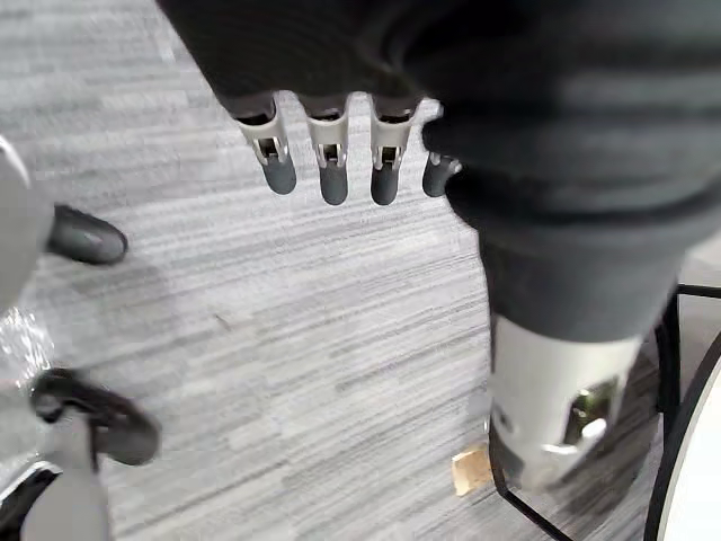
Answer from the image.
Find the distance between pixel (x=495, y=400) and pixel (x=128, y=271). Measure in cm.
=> ~55 cm.
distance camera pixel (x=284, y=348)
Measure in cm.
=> ~58 cm.
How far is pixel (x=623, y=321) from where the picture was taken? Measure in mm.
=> ~62 mm.
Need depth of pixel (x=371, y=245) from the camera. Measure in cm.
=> ~63 cm.
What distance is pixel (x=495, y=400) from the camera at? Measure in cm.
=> ~9 cm.
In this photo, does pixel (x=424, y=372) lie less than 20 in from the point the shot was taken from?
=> No.
